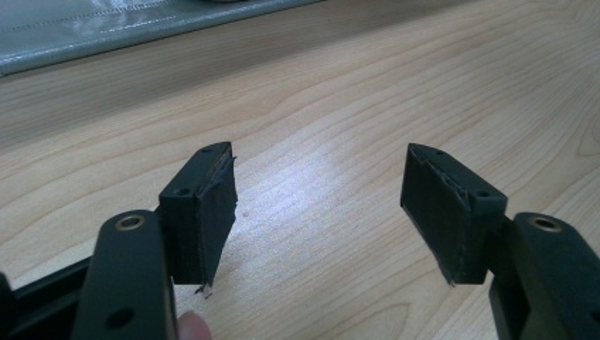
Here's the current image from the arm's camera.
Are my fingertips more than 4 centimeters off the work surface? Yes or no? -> Yes
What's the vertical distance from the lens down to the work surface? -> About 14.0 centimeters
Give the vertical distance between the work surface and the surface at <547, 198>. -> About 0.0 centimeters
